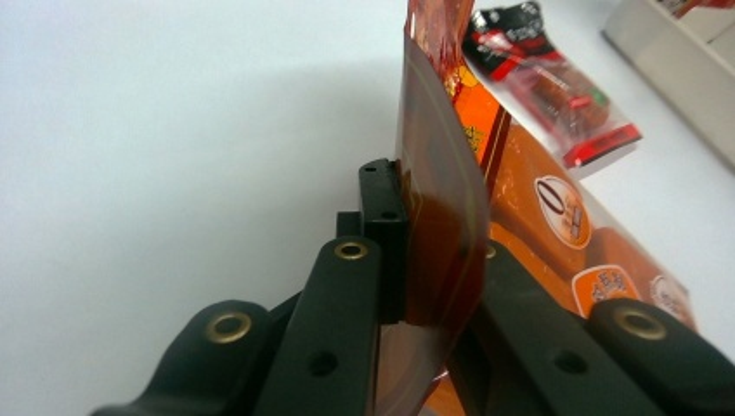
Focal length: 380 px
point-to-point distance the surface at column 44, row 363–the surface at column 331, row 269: 11.3 cm.
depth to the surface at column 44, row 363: 11.9 cm.
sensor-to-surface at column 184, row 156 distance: 17.2 cm.
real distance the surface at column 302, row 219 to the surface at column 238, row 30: 13.3 cm.
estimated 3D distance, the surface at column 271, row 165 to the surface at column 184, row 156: 3.9 cm.
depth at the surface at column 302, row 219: 17.4 cm.
